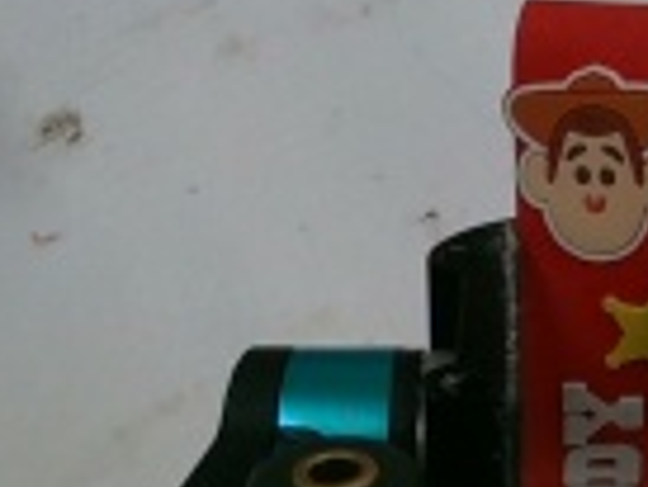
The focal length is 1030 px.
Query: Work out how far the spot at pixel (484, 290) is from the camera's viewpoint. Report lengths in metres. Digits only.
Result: 0.093
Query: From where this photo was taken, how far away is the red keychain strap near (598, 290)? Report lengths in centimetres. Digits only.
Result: 10.6
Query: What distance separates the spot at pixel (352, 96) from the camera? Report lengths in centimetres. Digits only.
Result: 38.6
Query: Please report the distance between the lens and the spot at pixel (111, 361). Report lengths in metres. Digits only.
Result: 0.336
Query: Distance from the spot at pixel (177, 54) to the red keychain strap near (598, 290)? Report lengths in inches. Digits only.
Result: 13.3
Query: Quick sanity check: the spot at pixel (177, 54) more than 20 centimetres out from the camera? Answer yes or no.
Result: Yes
